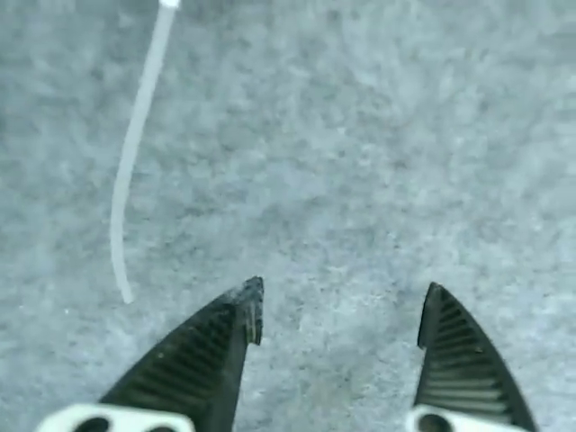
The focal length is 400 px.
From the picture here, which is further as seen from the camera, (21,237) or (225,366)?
(21,237)

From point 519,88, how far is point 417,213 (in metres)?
0.040

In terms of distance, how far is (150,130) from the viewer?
0.108 metres

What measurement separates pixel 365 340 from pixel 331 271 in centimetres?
3.0

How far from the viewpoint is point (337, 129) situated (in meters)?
0.106

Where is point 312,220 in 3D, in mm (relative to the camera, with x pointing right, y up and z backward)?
(4, -1, -118)

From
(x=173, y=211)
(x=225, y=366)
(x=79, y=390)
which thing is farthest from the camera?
(x=79, y=390)

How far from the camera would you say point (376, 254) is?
0.122 metres

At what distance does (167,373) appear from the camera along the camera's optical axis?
0.285 ft

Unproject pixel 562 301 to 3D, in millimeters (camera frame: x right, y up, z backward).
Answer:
(83, -27, -127)

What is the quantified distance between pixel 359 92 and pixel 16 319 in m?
0.132

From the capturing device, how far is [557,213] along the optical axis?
11.5 cm

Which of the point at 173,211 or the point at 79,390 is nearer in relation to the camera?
the point at 173,211

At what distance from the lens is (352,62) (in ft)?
0.327

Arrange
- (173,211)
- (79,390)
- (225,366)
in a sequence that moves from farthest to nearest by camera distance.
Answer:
(79,390)
(173,211)
(225,366)

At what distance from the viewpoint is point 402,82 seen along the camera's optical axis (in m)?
0.101

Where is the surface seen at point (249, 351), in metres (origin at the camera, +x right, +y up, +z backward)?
(-0.016, -0.046, -0.138)

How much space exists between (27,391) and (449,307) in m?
0.152

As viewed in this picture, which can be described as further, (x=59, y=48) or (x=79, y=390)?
(x=79, y=390)

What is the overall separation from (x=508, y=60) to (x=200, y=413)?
0.343 ft

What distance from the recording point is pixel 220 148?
109 millimetres

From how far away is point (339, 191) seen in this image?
11.4 cm

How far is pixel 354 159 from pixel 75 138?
7.5cm
